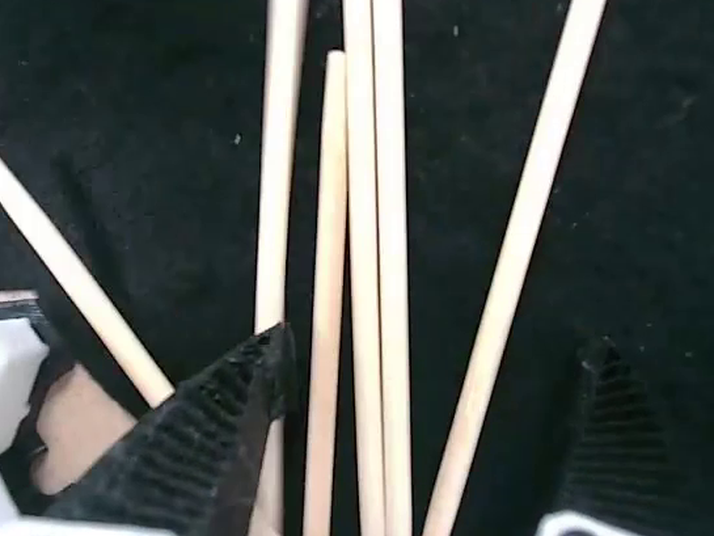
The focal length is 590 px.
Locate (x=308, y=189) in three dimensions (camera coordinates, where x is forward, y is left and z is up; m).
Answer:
(0.130, 0.011, 0.017)

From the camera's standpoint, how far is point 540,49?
122 mm

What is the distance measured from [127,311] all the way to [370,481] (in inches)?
2.69

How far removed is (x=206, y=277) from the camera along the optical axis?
0.14 m

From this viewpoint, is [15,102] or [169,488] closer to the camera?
[169,488]

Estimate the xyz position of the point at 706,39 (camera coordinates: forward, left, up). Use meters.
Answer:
(0.117, -0.067, 0.044)

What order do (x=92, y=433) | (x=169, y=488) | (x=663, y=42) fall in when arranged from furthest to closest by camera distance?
(x=92, y=433)
(x=663, y=42)
(x=169, y=488)

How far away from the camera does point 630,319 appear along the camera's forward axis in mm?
124

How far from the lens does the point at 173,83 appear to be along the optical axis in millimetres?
132

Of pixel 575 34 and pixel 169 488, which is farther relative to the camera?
pixel 575 34

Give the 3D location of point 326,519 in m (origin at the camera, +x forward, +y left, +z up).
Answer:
(0.137, 0.007, -0.058)

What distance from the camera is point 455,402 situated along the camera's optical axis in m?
0.13

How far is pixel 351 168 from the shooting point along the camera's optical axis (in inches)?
5.02

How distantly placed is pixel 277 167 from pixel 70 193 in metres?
0.05

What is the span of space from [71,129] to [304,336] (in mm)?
73

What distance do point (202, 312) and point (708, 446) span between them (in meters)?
0.11

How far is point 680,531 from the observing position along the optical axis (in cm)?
8.0

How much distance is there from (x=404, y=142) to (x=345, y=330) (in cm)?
4.3

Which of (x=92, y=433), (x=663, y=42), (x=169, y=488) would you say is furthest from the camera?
(x=92, y=433)

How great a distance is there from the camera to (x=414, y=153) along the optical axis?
5.02 inches

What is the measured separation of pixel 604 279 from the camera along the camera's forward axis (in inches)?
4.89

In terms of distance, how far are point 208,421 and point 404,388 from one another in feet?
0.15
